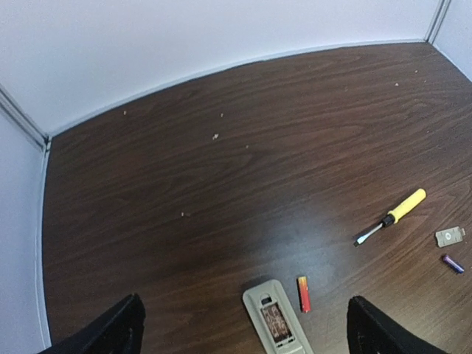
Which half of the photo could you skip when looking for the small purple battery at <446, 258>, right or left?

left

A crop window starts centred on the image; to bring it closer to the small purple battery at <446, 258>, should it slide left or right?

right

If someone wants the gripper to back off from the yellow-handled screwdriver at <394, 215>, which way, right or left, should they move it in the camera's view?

left

